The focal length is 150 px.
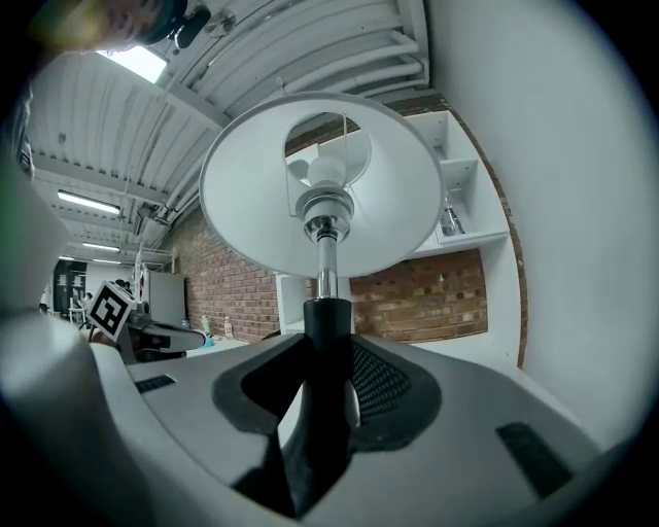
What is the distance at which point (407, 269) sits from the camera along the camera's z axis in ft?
2.545

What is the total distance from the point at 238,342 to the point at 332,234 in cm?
150.7

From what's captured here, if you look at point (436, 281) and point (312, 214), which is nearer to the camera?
point (312, 214)

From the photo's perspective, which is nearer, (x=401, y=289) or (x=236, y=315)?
(x=401, y=289)

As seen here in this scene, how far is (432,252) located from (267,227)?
64.4 cm

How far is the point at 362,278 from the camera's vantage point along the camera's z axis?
0.865 meters

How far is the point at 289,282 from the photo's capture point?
0.773 metres

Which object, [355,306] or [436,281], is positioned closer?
[436,281]

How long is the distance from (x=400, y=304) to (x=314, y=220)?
0.787m

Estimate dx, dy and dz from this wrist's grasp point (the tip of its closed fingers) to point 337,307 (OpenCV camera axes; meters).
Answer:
(0.012, -0.019, 0.006)

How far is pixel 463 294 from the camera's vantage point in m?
0.647

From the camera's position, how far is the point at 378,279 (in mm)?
830

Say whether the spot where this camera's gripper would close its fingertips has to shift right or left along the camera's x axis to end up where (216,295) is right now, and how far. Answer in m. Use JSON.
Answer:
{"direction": "left", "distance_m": 1.188}

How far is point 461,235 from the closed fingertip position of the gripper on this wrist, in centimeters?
57.0

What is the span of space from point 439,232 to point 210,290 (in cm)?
201.6

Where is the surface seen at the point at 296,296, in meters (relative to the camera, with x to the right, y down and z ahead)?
(-0.182, 0.188, 0.801)

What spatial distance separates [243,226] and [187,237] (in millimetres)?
2758

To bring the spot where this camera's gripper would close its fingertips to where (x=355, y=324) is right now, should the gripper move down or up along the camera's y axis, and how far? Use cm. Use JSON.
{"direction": "down", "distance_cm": 31.2}

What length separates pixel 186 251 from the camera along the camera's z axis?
1857 millimetres

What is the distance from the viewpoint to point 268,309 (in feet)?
3.614

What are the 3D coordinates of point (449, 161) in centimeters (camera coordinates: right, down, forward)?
(45.7, -38.7, 44.9)

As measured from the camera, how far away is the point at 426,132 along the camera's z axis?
1.891ft

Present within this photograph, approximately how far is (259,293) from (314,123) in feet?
4.984

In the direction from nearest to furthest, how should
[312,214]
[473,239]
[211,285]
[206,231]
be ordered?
[312,214], [473,239], [211,285], [206,231]

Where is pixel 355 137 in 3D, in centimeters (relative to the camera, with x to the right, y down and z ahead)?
(13.3, -65.3, 68.5)

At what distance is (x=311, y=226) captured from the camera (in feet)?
0.464

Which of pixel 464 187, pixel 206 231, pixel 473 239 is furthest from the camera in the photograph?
pixel 206 231
